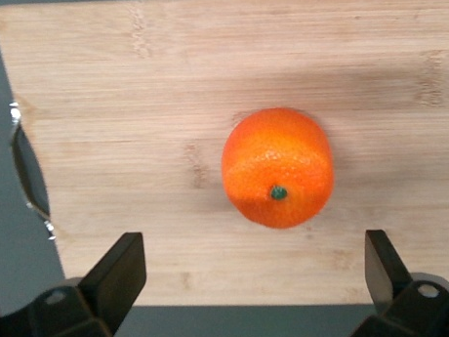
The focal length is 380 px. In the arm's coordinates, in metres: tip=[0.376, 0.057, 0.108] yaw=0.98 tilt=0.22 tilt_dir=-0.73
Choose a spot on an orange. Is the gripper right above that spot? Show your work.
Orange: pixel (277, 168)
Spot straight below the gripper: (263, 199)
Gap right in the image ≈ 0.009 m
Gap up in the image ≈ 0.018 m
Image right, in the arm's axes = (cos(yaw), sin(yaw)) = (cos(0.98), sin(0.98)) = (0.557, 0.830)
Image up, in the arm's axes = (-sin(yaw), cos(yaw)) = (-0.830, 0.557)
Move = gap right × image right + gap up × image up = 0.009 × (0.557, 0.830) + 0.018 × (-0.830, 0.557) = (-0.010, 0.017) m
New position = tip + move = (0.376, 0.057) + (-0.010, 0.017) = (0.366, 0.074) m
Distance to move = √((-0.010)² + 0.017²) = 0.01972 m
Lined up (within 0.02 m)? 0.01972 < 0.02, so yes
